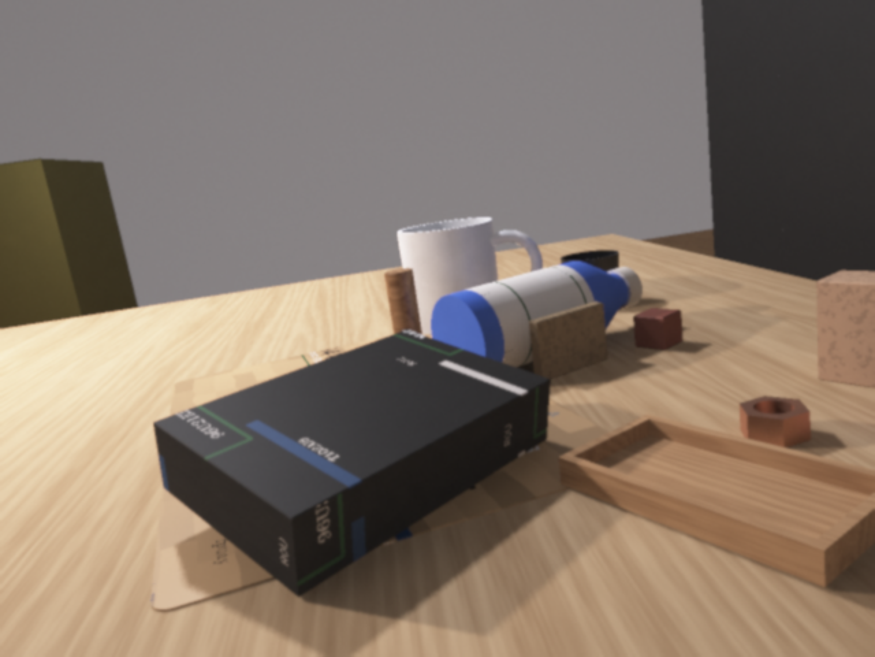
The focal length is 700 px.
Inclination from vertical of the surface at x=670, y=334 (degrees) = 1 deg
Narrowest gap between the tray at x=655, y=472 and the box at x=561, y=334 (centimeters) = 11 centimetres
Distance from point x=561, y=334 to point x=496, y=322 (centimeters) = 4 centimetres
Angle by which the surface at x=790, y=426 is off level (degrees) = 89 deg
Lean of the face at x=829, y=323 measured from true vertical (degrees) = 0 deg
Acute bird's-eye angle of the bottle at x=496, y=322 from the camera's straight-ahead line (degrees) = 57 deg
